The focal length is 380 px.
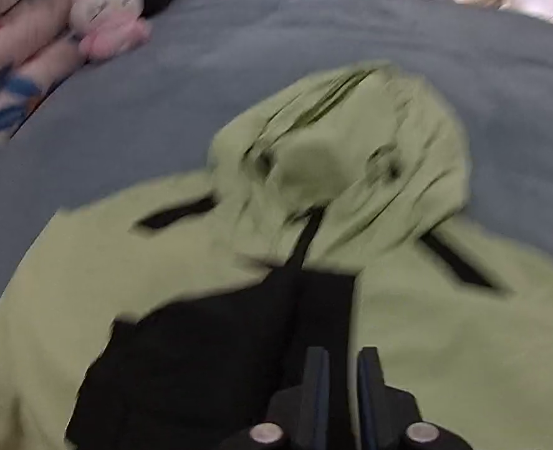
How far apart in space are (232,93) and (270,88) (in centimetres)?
5.4

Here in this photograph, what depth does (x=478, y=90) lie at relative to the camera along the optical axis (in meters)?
0.464

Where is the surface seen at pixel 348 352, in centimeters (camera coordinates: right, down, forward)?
(4.5, 8.3, 23.5)

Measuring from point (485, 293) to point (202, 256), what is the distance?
0.227 metres

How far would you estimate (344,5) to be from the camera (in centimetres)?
78.2

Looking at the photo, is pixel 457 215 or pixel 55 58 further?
pixel 55 58

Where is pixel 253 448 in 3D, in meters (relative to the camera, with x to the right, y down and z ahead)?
(-0.006, 0.045, 0.069)

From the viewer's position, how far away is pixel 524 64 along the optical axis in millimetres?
521

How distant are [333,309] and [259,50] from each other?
20.32 inches

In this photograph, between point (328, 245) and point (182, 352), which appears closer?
point (182, 352)

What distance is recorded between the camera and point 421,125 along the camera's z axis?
37.8 centimetres

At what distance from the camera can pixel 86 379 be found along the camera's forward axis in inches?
9.66

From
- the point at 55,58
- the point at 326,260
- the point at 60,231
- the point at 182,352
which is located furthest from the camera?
the point at 55,58

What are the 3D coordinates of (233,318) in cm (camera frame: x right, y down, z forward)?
(-3.1, 6.5, 26.4)

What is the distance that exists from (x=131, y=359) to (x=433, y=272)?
0.233 metres

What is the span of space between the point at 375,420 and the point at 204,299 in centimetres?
21.5

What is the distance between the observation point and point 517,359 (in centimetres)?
20.5

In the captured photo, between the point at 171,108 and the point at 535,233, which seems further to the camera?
the point at 171,108

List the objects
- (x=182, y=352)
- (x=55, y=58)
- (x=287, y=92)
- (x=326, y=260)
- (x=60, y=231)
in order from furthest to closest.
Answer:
1. (x=55, y=58)
2. (x=287, y=92)
3. (x=60, y=231)
4. (x=326, y=260)
5. (x=182, y=352)

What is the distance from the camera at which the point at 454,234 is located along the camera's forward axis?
0.949 feet

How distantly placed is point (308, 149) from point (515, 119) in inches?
11.34

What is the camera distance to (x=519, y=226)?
29.8 cm

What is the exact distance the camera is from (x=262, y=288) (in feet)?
0.909
